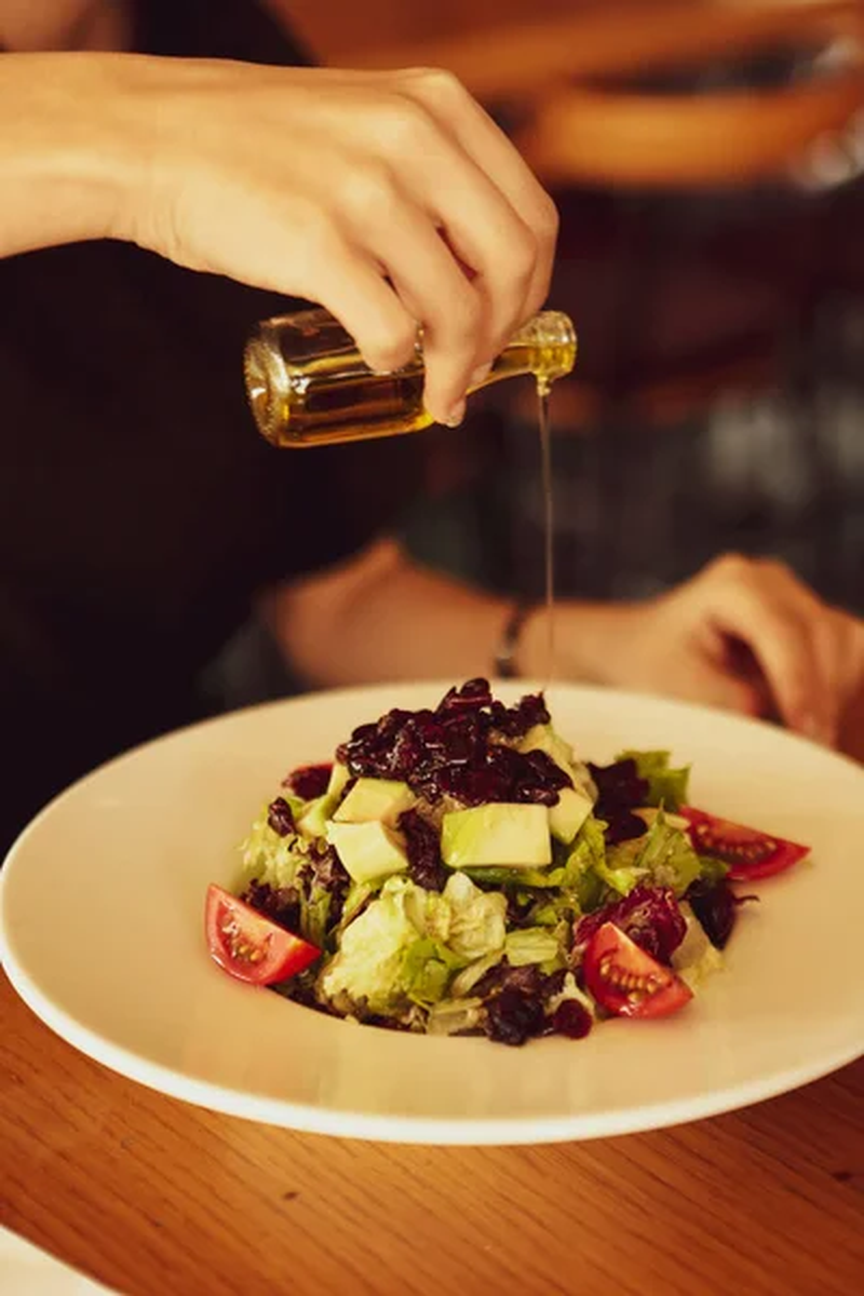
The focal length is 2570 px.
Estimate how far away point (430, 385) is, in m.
0.774
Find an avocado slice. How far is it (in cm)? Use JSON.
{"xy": [497, 837], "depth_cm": 78.9}
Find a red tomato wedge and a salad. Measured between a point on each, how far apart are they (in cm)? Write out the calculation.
Red tomato wedge: at (739, 845), depth: about 84.7 cm
Salad: at (487, 878), depth: about 79.4 cm
Offset across the image: about 8.5 cm
Depth offset = 84.7 - 79.4 = 5.3 cm
Total distance = sqrt(offset across the image^2 + depth offset^2) = sqrt(8.5^2 + 5.3^2) = 10.0 cm
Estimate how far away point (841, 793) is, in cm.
88.7
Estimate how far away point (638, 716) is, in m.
0.962
